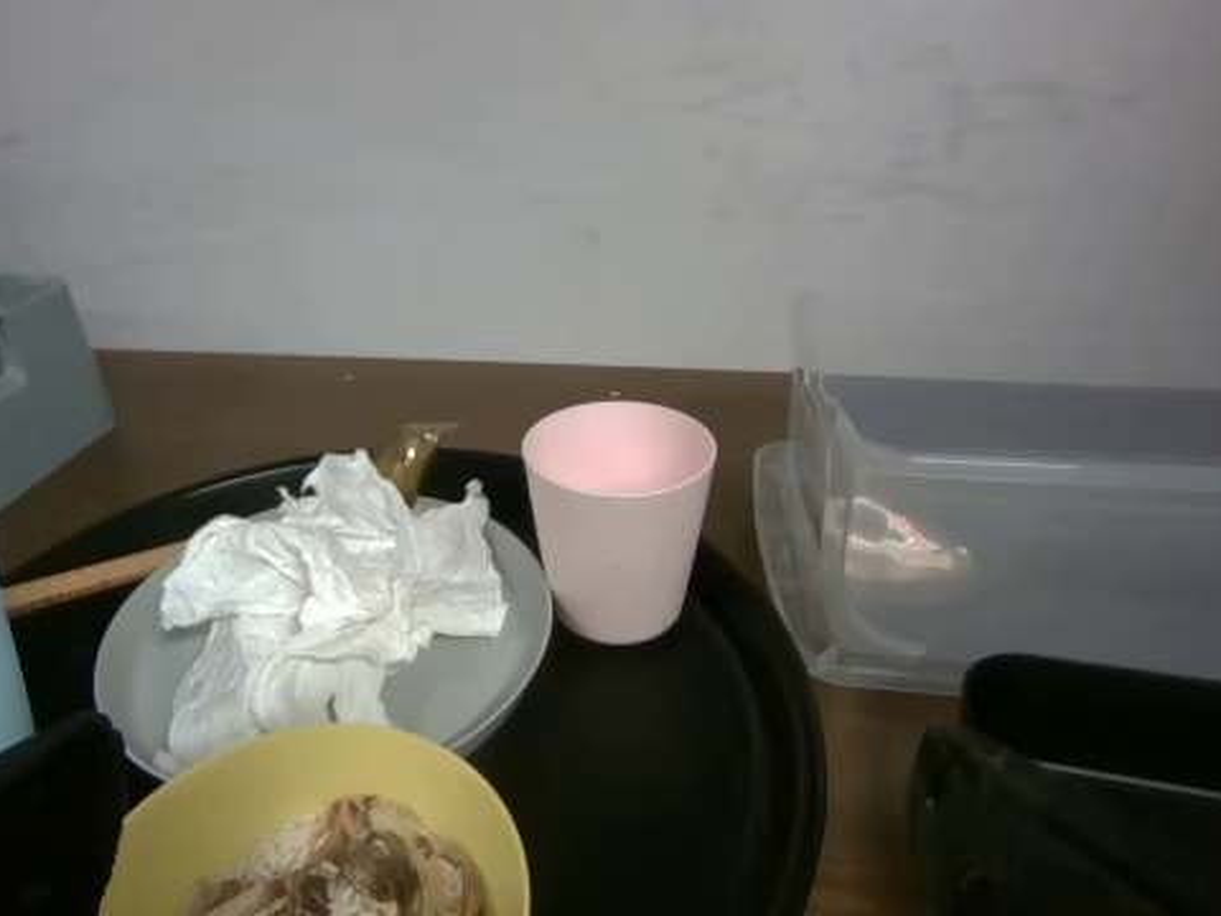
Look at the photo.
I'd like the real length of the pink cup at [616, 454], please. In cm, please. No need to be exact.
10 cm.
How much is the width of the pink cup at [616, 454] (cm)? No need to be exact.
6 cm.
Farther one, the plate at [454, 690] or the yellow bowl at [268, 784]?
The plate.
